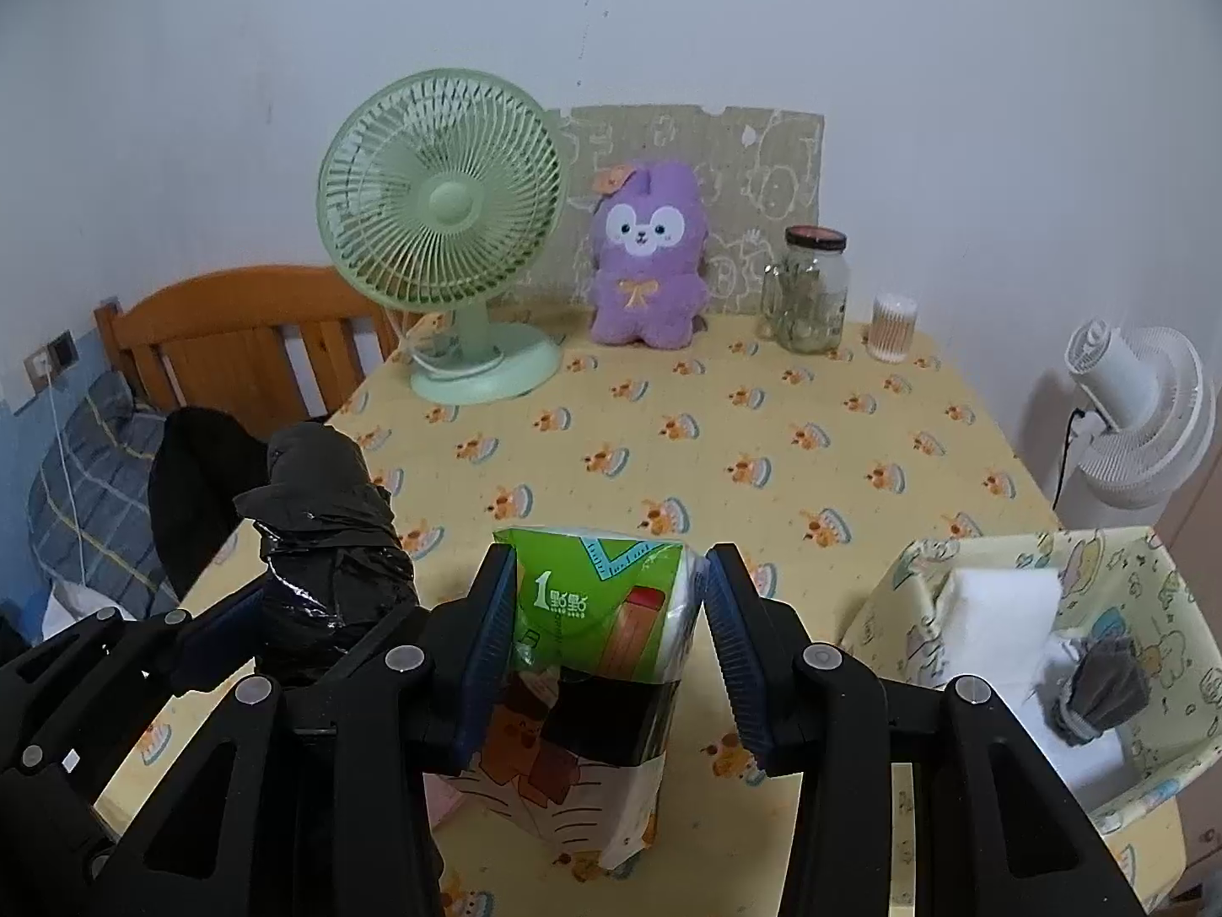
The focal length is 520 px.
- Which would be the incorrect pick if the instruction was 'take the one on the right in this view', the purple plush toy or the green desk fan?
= the green desk fan
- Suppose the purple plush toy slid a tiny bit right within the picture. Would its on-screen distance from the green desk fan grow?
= yes
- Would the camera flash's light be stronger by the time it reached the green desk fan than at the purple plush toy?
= yes
